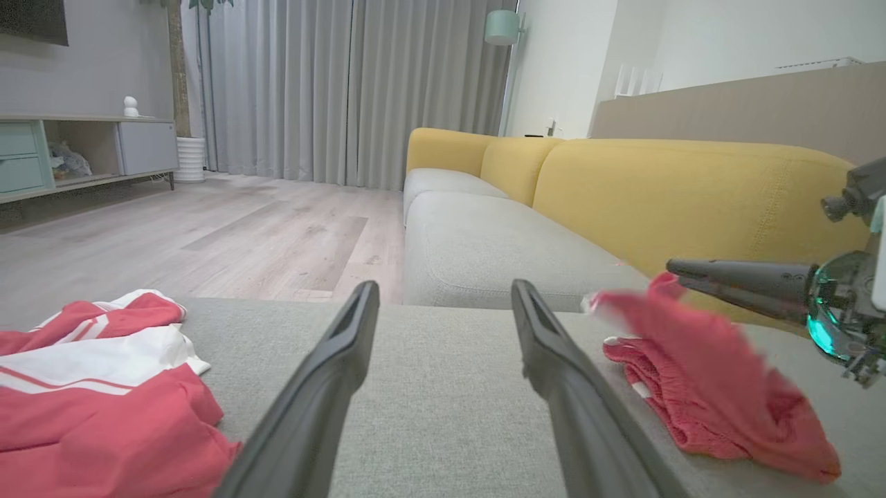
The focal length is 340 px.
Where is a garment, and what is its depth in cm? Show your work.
Position in the image: (736, 413)
Endpoints: (670, 431), (752, 351)
Apparent size = sqrt((752 - 670)^2 + (431 - 351)^2) = 115 px
Real size ≈ 8.8 cm
Depth = focal length * real size / apparent size = 340 * 8.8 / 115 = 26.0 cm
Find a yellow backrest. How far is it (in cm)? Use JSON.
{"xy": [515, 154], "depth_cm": 197.9}
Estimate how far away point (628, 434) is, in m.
0.060
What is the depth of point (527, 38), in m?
2.897
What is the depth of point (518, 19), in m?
2.813
